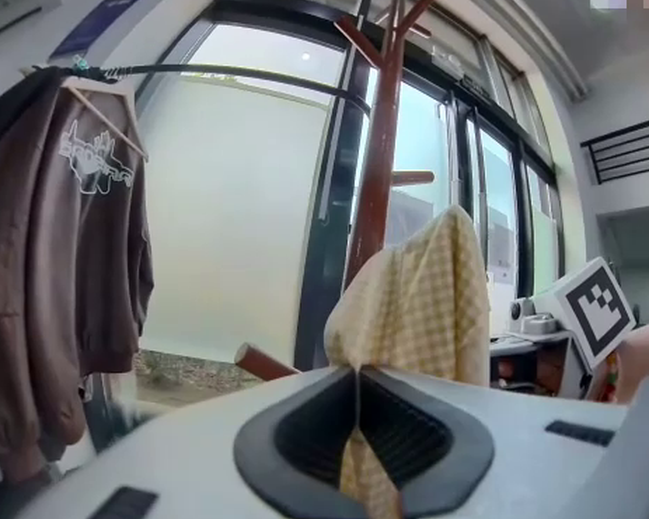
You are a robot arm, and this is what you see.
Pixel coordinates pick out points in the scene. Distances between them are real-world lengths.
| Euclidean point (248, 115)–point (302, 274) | 77.5 cm |
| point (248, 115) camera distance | 86.9 cm |
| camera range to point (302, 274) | 82.1 cm |
